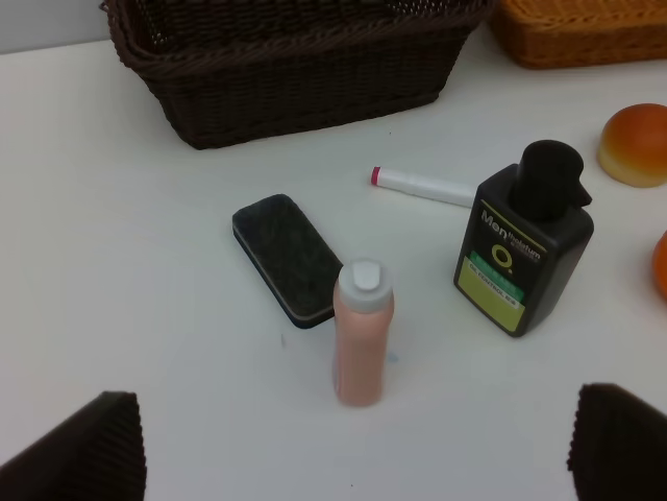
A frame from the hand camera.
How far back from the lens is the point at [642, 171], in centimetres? It's roughly 50.8 cm from the lens.
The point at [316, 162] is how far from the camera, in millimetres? About 533 mm from the camera.
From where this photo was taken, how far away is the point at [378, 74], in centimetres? 52.0 cm.
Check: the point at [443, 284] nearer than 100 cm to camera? Yes.
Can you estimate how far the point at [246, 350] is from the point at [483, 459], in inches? It comes to 6.5 in.
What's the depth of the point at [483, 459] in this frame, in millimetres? It's about 383 mm away.
